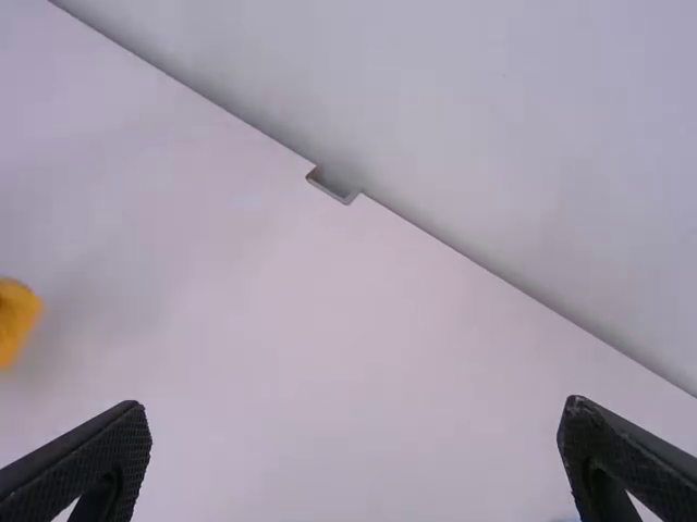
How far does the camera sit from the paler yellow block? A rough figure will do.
28 cm, roughly.
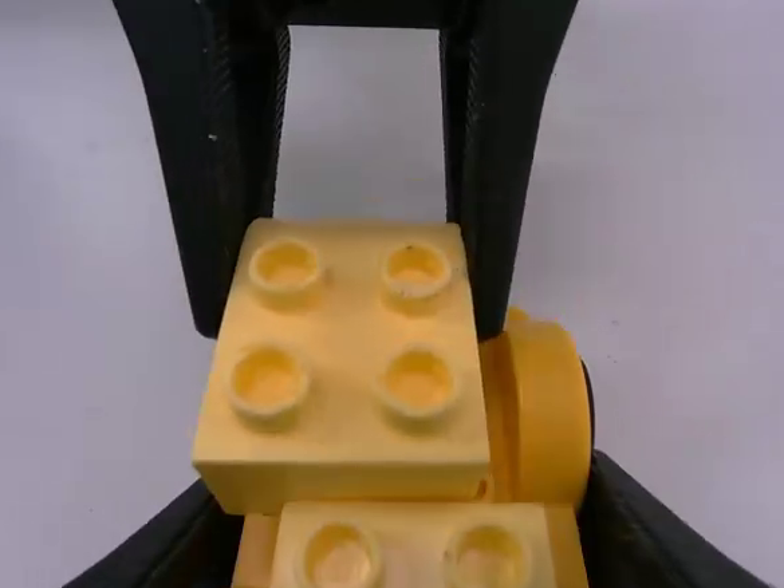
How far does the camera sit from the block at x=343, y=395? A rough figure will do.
6 cm, roughly.
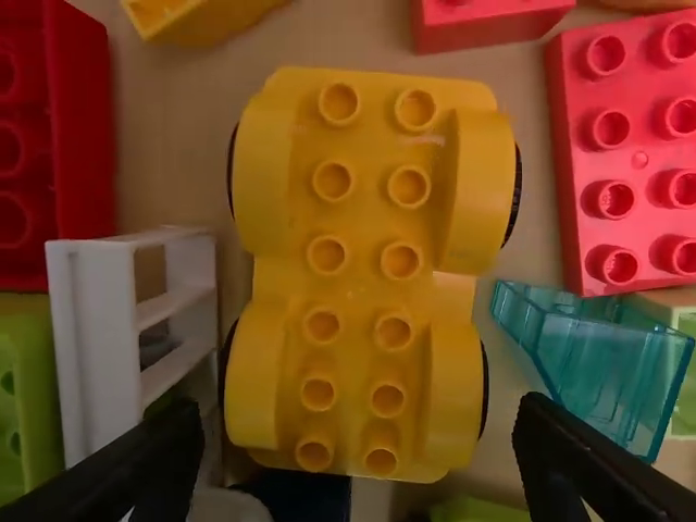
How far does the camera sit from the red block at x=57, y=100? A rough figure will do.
9 cm, roughly.
